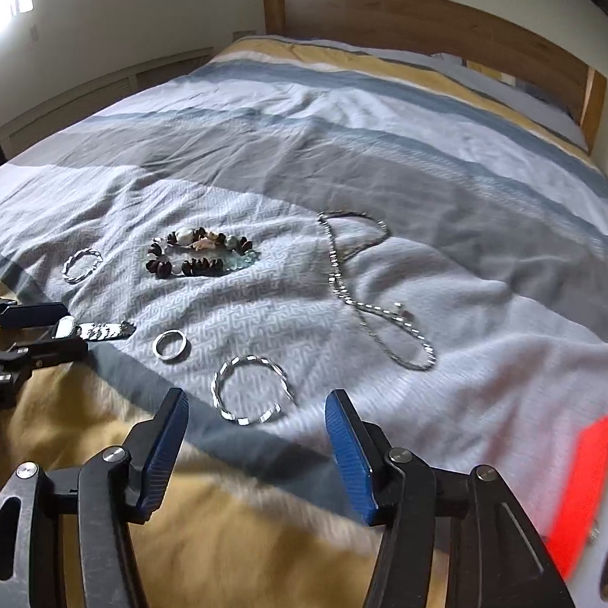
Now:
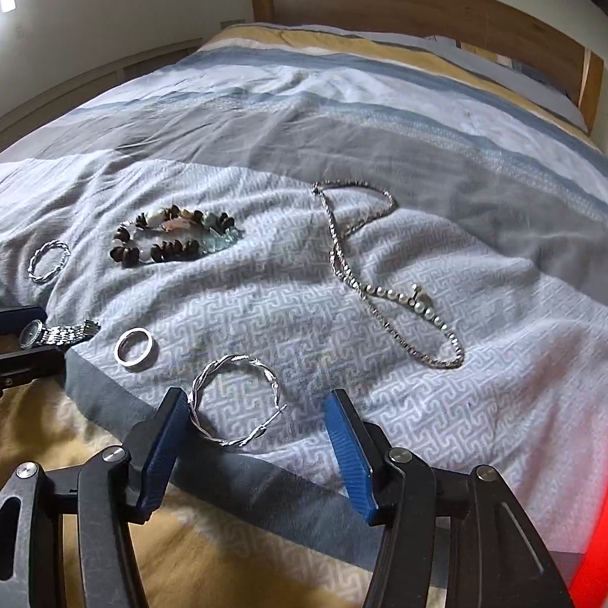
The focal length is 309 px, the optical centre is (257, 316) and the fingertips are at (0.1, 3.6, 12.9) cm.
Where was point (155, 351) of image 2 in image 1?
[188, 348]
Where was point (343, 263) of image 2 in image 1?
[340, 284]
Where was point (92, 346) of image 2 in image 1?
[130, 343]
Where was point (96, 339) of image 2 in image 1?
[134, 337]
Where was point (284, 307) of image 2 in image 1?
[292, 318]
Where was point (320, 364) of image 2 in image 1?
[320, 361]
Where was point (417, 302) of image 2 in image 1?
[399, 317]
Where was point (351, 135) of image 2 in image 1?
[355, 164]
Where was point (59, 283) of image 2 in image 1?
[90, 284]
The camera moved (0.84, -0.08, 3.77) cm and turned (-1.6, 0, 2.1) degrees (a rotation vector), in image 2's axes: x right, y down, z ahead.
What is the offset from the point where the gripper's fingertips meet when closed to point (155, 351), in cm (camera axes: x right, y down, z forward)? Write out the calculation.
Match in image 1: (188, 348)
Lens distortion: too large to triangulate
Estimated depth ≈ 13.6 cm
Right of the camera = (x − centre x) × depth ÷ focal length = (155 − 257) × 13.6 ÷ 309 = -4.5 cm
Down from the camera = (y − centre y) × depth ÷ focal length = (351 − 316) × 13.6 ÷ 309 = 1.5 cm
From the fingertips = (right, down, depth) − fingertips = (-4.5, 1.5, 13.6) − (0.1, 3.6, 12.9) = (-4.6, -2.1, 0.7) cm
Is that point where the fingertips would close? maybe
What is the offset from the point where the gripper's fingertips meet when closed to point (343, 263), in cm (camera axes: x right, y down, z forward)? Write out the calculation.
Match in image 1: (340, 284)
Lens distortion: small
Without the rotation = (340, 284) rotated by (1.6, 0, -2.1) degrees = (339, 272)
Parallax in y = 272 − 263 = 9 px, too small to triangulate
Estimated depth ≈ 15.9 cm
Right of the camera ≈ 4.6 cm
Down from the camera ≈ -2.8 cm
From the fingertips = (right, down, depth) − fingertips = (4.6, -2.8, 15.9) − (0.1, 3.6, 12.9) = (4.5, -6.4, 3.0) cm
Is that point where the fingertips would close? no
